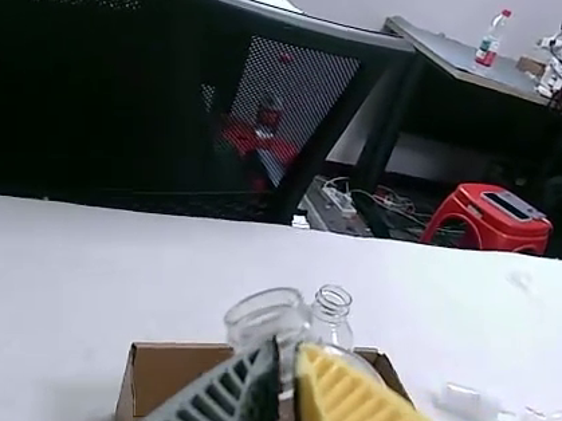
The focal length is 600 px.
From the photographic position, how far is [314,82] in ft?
2.281

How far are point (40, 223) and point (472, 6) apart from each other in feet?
7.696

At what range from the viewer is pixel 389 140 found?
250.7 centimetres

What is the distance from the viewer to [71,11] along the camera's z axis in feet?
1.948

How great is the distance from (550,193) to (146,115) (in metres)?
1.642

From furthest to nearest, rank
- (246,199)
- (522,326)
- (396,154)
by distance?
(396,154), (246,199), (522,326)

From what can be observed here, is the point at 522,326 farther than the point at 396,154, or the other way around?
the point at 396,154

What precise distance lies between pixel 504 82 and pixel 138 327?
1.881m

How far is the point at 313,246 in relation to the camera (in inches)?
24.63

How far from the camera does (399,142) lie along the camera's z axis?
2625mm

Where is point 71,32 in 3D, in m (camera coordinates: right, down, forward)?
(-0.201, -0.172, 0.610)

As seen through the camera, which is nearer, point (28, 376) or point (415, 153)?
point (28, 376)

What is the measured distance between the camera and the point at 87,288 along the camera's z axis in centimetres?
46.1

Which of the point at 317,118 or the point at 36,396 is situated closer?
the point at 36,396

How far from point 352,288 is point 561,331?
0.793 feet

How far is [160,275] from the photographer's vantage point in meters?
0.502

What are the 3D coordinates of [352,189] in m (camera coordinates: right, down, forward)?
(0.311, -0.091, 2.630)

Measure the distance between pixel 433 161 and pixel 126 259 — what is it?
235.3cm

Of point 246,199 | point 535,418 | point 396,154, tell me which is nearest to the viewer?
point 535,418

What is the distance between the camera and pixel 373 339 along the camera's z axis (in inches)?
20.11

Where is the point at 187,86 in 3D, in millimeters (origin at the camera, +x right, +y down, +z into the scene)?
(-101, -135, 672)

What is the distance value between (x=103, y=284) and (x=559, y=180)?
1817 mm

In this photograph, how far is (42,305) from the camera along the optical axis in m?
0.432
